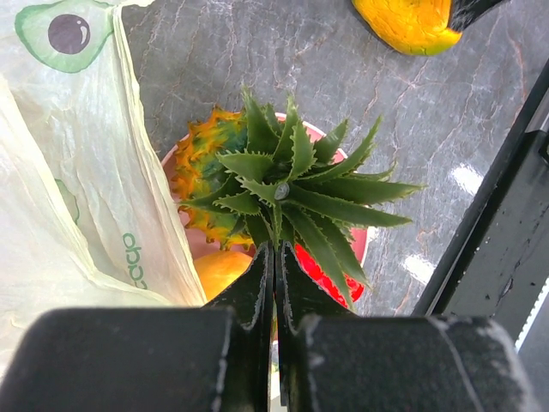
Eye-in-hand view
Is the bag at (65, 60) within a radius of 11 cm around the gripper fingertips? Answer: nope
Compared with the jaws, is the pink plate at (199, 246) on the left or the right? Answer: left
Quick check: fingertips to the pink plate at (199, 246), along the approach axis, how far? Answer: approximately 7.7 cm
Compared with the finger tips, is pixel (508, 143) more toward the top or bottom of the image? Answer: top
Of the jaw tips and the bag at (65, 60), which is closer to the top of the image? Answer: the bag at (65, 60)
